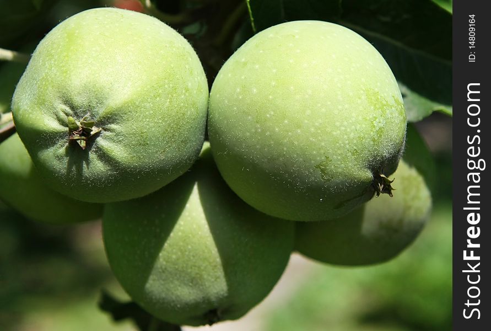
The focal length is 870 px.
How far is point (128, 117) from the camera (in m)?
0.250
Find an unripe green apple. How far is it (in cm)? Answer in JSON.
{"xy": [306, 120], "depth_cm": 25.2}
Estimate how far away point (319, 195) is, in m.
0.259
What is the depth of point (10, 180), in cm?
30.9
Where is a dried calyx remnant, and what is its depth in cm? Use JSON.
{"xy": [81, 130], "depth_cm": 25.0}
